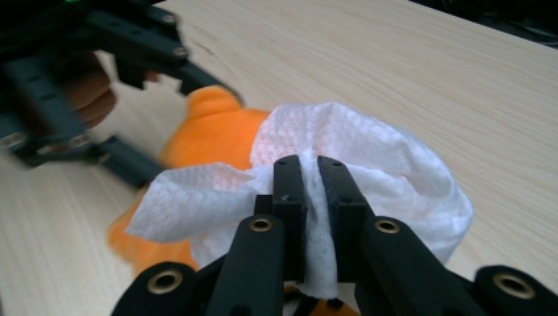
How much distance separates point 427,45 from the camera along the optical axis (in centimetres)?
37.5

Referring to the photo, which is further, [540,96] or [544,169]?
[540,96]

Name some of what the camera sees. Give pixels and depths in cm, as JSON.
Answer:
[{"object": "white wipe", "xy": [369, 163], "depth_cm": 12.1}]

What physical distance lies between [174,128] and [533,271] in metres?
0.30

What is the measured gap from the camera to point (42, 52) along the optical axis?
0.14m

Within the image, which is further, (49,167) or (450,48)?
(450,48)

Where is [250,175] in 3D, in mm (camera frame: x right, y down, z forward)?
(-11, 7, 115)

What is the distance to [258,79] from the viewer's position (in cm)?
32.8

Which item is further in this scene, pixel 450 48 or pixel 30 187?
pixel 450 48

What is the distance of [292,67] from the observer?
0.34 meters

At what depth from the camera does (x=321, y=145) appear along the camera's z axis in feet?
0.41

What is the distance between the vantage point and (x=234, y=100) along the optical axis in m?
0.15

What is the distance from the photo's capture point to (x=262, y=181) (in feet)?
0.36

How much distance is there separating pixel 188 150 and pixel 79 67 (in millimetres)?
90

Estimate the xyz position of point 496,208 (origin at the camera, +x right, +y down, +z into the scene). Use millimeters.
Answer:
(168, 38, 217)

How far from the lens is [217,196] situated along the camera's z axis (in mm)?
104

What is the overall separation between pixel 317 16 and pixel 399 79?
18.3cm

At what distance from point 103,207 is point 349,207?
21.6 centimetres
